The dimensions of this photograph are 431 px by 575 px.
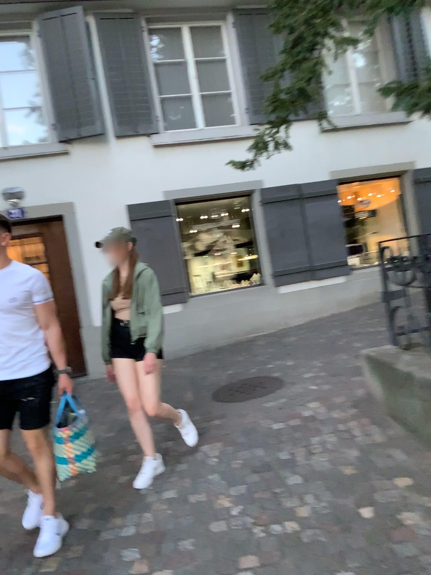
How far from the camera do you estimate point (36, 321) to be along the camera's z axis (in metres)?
2.55

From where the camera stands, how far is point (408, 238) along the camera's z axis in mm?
3582

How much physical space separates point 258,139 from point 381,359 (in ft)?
6.26

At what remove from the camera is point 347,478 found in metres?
2.69

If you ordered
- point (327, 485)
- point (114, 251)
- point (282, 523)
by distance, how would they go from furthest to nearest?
point (114, 251)
point (327, 485)
point (282, 523)

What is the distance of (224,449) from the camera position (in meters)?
3.33

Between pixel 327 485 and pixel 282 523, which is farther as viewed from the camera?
pixel 327 485

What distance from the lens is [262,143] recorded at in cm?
256

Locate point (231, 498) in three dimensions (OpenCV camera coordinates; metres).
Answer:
(0.09, 1.22, 2.69)

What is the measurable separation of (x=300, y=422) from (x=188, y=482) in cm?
102

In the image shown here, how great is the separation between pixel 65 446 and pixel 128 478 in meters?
0.78

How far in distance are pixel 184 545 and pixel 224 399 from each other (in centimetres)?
208

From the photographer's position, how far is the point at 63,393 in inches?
101

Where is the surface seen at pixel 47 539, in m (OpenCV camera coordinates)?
(-0.87, 1.34, 2.49)

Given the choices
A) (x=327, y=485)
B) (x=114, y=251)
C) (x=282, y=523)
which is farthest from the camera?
(x=114, y=251)

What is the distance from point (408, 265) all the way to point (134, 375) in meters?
2.03

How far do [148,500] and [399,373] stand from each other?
71.5 inches

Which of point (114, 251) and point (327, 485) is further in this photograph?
point (114, 251)

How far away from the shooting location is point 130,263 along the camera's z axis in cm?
312

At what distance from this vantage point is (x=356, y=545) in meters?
2.14

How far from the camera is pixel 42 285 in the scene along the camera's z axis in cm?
262

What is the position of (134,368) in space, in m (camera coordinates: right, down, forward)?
(-0.51, 0.56, 3.07)
